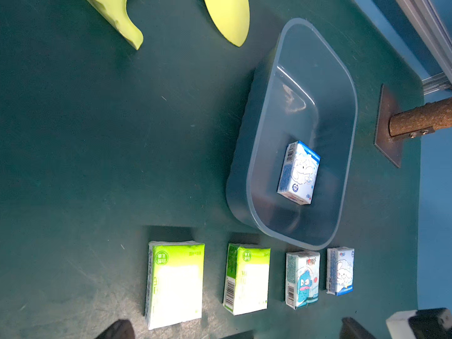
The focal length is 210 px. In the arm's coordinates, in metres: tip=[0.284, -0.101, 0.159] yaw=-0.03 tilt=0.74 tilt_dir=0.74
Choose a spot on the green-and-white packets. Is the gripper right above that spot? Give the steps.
Green-and-white packets: at (174, 284)
Where the gripper would land: (166, 259)
Offset right in the picture ≈ 0.007 m
Offset up in the picture ≈ -0.023 m
Picture right, in the arm's axes = (cos(yaw), sin(yaw)) = (cos(-0.03), sin(-0.03)) = (1.000, -0.030)
Picture up, in the arm's axes = (-sin(yaw), cos(yaw)) = (0.030, 1.000)
Move = offset right × picture right + offset up × picture up = 0.007 × (1.000, -0.030) + (-0.023) × (0.030, 1.000) = (0.006, -0.023) m
Goal = tip + move = (0.284, -0.101) + (0.006, -0.023) = (0.290, -0.124) m
Distance to move = √(0.006² + (-0.023)²) = 0.024 m
Lined up (within 0.02 m)? 0.024 ≥ 0.02, so no
